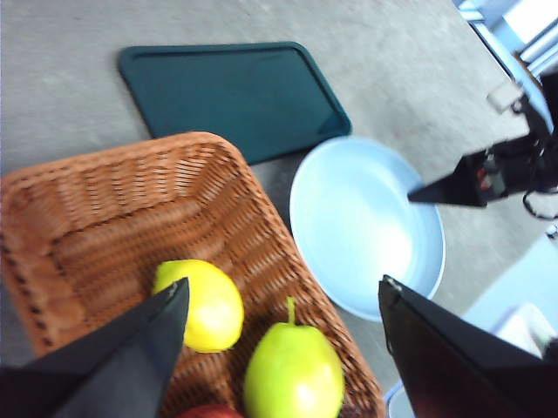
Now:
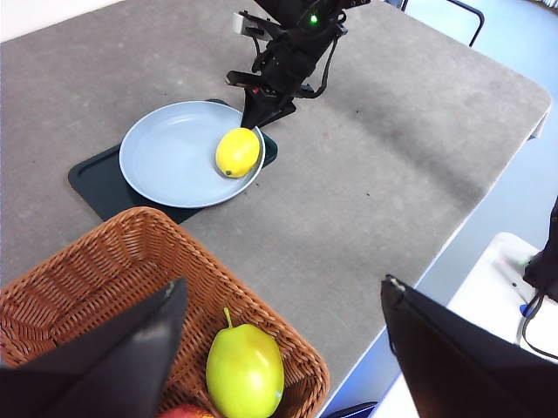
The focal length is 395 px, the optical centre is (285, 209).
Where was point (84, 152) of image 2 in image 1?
[141, 36]
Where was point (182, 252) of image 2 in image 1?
[248, 210]
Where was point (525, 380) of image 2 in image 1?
on the gripper
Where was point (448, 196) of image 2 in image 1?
[495, 248]
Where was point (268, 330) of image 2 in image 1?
[328, 339]
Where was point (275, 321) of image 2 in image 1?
[340, 333]
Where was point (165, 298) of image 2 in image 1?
on the gripper
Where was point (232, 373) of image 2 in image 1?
[296, 387]
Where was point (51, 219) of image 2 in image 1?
[83, 100]
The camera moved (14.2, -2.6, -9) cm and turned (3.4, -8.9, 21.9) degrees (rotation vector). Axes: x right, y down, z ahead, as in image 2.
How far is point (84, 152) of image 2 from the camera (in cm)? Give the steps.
Same point in image 1: (141, 36)
Lens distortion: small
Without the rotation = (141, 36) rotated by (-3.4, 8.9, -21.9) degrees = (163, 121)
Shift in x = 163 - 84 = 79 px
Pixels from centre = 163 - 285 = -122 px
Depth = (focal length * move right - pixels from centre * move ahead) / shift = (395 * 14.2 - (-122) * (-9)) / 79 = (5609 - 1098) / 79 = 4511 / 79 = 57.1 cm
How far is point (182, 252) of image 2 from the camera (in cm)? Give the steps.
Same point in image 1: (248, 210)
Lens distortion: small
Without the rotation = (248, 210) rotated by (-3.4, 8.9, -21.9) degrees = (316, 235)
Shift in x = 316 - 182 = 134 px
Pixels from centre = 316 - 285 = 31 px
Depth = (focal length * move right - pixels from centre * move ahead) / shift = (395 * 14.2 - 31 * (-9)) / 134 = (5609 - (-279)) / 134 = 5888 / 134 = 43.9 cm
